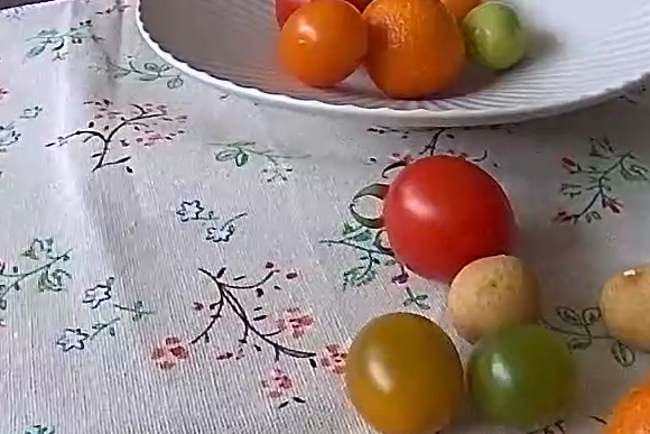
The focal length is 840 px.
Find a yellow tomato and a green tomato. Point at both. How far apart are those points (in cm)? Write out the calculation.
Yellow tomato: pixel (405, 371), depth ≈ 18.6 cm
Green tomato: pixel (522, 371), depth ≈ 18.7 cm
Difference across the image ≈ 2.8 cm
Depth difference = 18.7 - 18.6 = 0.1 cm
Straight-line distance = sqrt(difference across the image^2 + depth difference^2) = sqrt(2.8^2 + 0.1^2) = 2.8 cm
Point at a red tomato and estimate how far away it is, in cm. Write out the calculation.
Location: (447, 214)
Edge pixels: (389, 243), (501, 187)
Size in the image = sqrt((501 - 389)^2 + (243 - 187)^2) = 125 px
Actual size ≈ 3.4 cm
Distance = focal length * actual size / size in the image = 840 * 3.4 / 125 = 22.8 cm
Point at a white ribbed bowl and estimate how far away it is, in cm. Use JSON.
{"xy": [610, 21], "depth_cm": 29.4}
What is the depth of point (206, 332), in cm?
22.6
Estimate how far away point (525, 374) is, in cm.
18.7
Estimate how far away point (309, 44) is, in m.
0.27
